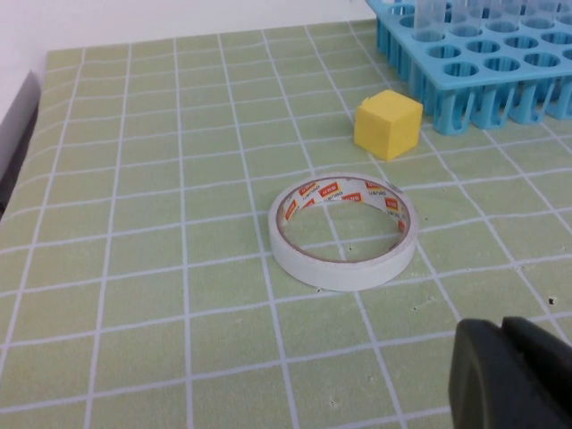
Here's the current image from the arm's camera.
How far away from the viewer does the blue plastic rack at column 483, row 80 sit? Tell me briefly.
Roughly 15.7 in from the viewpoint.

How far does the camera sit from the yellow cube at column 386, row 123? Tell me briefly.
Estimated at 15.5 in.

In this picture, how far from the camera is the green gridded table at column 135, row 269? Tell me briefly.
About 13.2 in.

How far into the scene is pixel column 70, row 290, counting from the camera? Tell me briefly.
About 12.7 in.

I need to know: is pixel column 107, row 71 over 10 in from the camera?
Yes.

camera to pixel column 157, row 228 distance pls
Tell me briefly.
Roughly 14.4 in from the viewpoint.

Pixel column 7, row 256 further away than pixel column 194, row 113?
No.

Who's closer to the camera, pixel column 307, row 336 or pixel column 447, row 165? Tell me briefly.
Pixel column 307, row 336 is closest.

